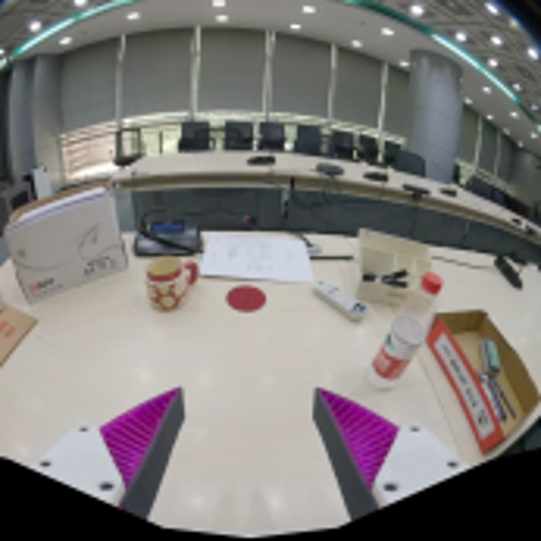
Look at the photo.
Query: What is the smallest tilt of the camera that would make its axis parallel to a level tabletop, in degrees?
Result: 33 degrees
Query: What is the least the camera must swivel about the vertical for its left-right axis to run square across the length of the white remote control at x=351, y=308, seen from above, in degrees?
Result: 48 degrees
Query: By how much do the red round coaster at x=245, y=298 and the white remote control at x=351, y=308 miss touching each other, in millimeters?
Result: 119 millimeters
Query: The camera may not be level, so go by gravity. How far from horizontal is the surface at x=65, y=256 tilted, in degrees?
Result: 90 degrees
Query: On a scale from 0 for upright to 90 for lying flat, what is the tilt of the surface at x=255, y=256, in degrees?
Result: 87 degrees
